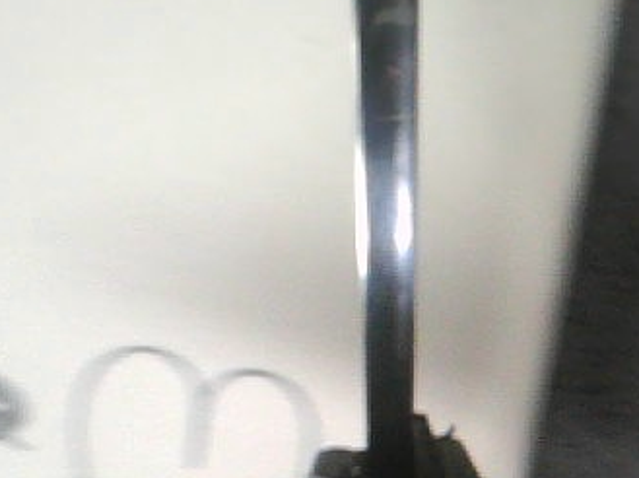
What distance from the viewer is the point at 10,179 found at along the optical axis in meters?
0.188

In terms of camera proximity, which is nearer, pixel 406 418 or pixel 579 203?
pixel 406 418

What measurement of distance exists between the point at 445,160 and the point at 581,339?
44 mm

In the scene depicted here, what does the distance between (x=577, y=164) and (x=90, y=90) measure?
92mm

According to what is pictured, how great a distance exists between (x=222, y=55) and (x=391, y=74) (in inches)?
3.25

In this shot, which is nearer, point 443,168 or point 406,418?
point 406,418

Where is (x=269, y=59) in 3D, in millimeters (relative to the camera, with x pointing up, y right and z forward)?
(33, -9, 179)

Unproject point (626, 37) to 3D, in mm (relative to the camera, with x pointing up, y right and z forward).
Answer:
(37, 56, 173)

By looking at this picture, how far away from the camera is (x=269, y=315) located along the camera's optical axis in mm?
187

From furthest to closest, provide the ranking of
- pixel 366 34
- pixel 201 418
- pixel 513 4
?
pixel 201 418, pixel 513 4, pixel 366 34

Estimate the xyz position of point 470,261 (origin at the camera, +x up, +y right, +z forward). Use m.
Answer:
(-0.004, 0.029, 0.181)

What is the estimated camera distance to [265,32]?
0.178m

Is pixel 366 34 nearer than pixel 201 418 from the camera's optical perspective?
Yes

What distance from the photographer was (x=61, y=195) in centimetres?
18.7

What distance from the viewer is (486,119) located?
6.93 inches

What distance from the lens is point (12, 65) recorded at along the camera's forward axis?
18.4cm

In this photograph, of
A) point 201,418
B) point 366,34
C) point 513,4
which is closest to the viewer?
point 366,34

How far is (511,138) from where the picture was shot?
0.176 m

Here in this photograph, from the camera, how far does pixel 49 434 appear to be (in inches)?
7.72

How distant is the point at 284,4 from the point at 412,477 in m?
0.103

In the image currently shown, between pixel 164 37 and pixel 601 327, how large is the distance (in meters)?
0.099

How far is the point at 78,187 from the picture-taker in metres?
0.187

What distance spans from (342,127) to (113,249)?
5.1cm
